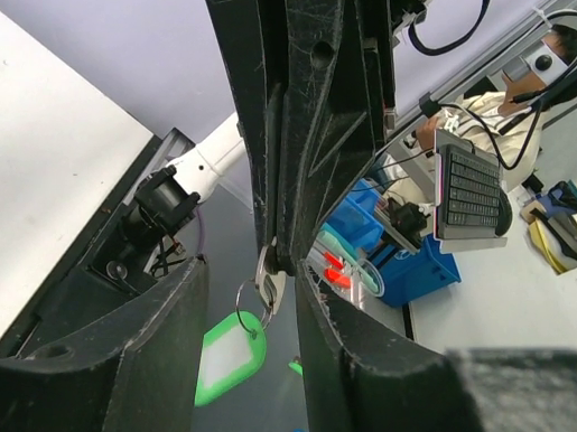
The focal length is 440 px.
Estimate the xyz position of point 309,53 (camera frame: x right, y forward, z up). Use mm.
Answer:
(7, 157, 58)

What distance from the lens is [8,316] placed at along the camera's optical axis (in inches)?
18.43

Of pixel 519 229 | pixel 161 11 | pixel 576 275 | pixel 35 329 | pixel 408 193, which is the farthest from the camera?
pixel 519 229

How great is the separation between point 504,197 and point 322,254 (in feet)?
1.331

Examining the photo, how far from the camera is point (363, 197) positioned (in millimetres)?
1212

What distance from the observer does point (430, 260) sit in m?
2.666

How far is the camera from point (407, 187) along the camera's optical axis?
5.030 feet

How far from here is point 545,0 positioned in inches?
25.94

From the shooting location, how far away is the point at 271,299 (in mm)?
154

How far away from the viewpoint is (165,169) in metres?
0.561

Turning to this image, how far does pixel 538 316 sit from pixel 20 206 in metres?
2.491

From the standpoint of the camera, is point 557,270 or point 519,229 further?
point 519,229

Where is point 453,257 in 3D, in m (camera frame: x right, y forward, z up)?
(1.032, 2.822, -0.264)

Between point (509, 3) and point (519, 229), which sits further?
point (519, 229)

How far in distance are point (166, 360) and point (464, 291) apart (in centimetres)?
291.3

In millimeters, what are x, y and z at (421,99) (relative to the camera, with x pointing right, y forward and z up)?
(222, 747, 195)

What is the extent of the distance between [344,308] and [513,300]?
272.7 centimetres

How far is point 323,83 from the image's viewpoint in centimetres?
15.7

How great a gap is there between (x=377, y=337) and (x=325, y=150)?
108 millimetres

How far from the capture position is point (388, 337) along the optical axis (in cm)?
8.3

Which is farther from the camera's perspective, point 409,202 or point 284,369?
point 409,202

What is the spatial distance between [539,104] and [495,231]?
1.271 feet

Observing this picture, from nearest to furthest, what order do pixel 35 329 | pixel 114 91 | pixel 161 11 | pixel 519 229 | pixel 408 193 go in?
pixel 35 329
pixel 161 11
pixel 114 91
pixel 408 193
pixel 519 229
